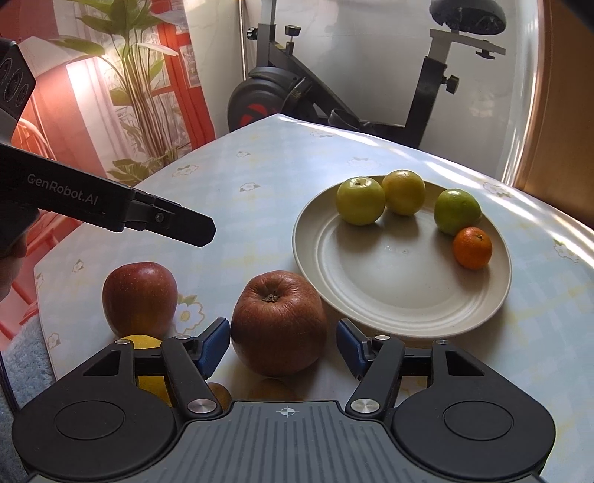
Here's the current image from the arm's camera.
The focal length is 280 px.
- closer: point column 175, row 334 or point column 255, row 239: Point column 175, row 334
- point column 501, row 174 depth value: 25.9 in
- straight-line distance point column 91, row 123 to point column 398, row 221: 29.1 in
